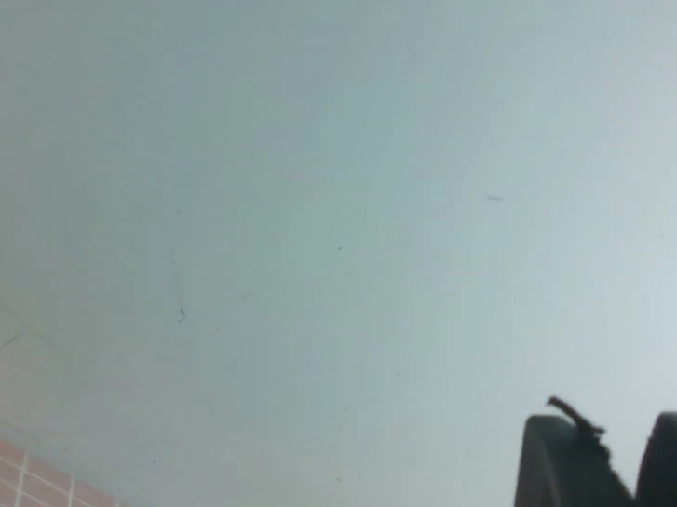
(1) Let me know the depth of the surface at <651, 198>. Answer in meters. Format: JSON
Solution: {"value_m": 0.826}
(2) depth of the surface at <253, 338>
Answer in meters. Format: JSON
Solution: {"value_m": 0.771}
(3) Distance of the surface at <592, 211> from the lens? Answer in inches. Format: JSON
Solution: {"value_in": 32.0}
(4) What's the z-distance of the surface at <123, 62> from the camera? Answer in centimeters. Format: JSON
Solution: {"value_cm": 66.6}
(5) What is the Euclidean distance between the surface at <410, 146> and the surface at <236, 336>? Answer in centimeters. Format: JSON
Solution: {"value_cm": 23.2}
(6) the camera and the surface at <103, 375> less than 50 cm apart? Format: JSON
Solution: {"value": false}
